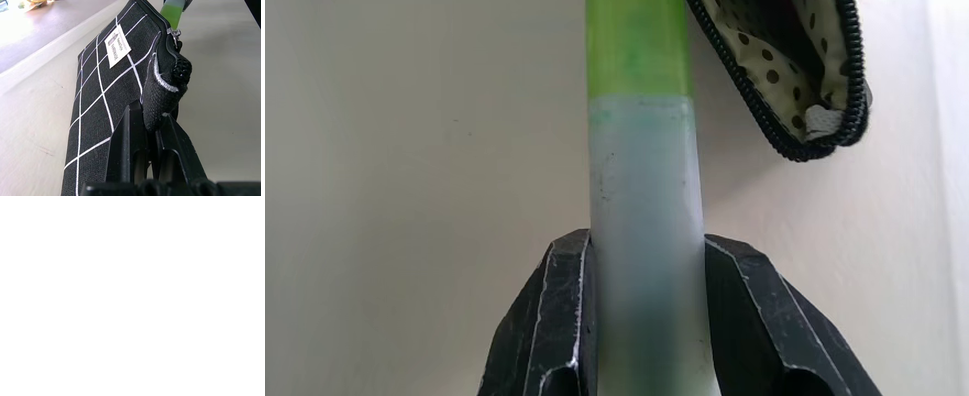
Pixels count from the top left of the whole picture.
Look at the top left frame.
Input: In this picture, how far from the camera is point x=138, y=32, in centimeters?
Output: 13.7
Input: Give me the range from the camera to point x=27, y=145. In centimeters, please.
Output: 16.7
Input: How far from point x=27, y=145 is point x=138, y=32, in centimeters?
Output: 15.9
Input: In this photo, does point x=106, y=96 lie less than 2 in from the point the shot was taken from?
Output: Nope
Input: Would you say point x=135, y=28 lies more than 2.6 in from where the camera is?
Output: Yep
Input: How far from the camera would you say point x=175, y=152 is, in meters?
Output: 0.060
